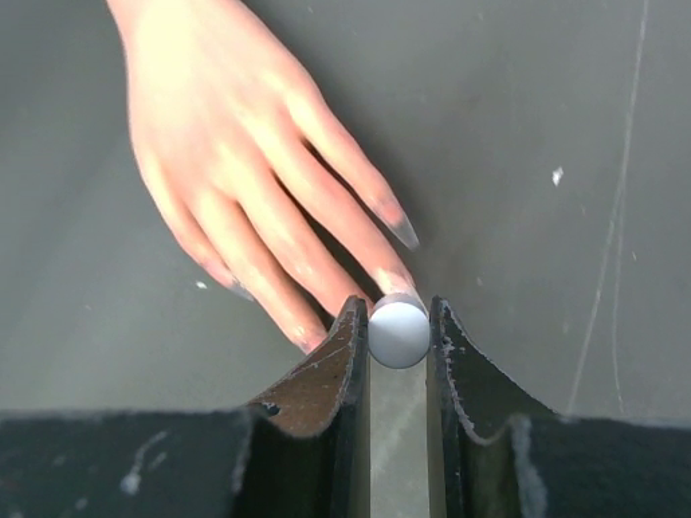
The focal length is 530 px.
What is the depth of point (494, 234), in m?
0.211
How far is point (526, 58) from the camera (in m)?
0.220
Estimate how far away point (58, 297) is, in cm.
24.9
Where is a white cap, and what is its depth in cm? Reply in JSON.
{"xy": [399, 328], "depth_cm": 12.2}
